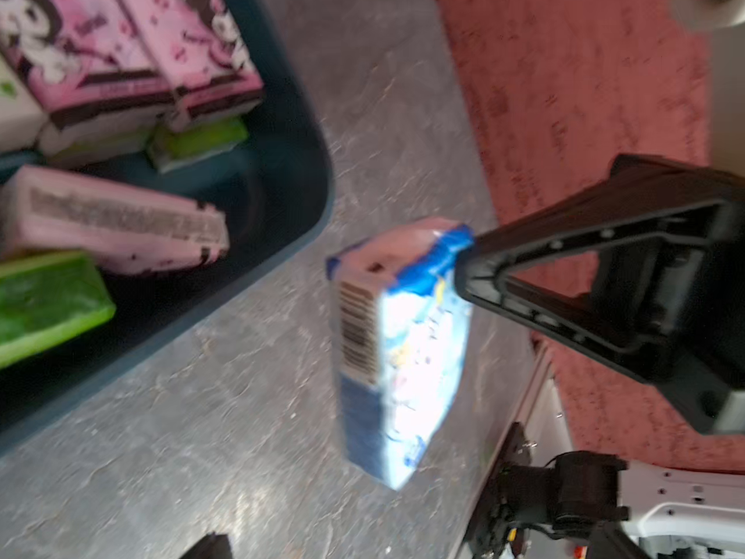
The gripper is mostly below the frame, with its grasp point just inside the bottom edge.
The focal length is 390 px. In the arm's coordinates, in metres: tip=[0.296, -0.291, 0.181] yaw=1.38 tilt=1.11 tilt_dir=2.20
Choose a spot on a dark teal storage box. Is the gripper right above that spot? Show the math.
Dark teal storage box: pixel (292, 182)
Where the gripper would land: (130, 494)
Error right in the picture ≈ 0.052 m
Error up in the picture ≈ 0.174 m
Picture right, in the arm's axes = (cos(yaw), sin(yaw)) = (cos(1.38), sin(1.38)) = (0.190, 0.982)
Picture up, in the arm's axes = (-sin(yaw), cos(yaw)) = (-0.982, 0.190)
Move = error right × picture right + error up × picture up = 0.052 × (0.190, 0.982) + 0.174 × (-0.982, 0.190) = (-0.161, 0.084) m
Goal = tip + move = (0.296, -0.291) + (-0.161, 0.084) = (0.135, -0.207) m
Distance to move = √((-0.161)² + 0.084²) = 0.182 m
Lined up (within 0.02 m)? 0.182 ≥ 0.02, so no
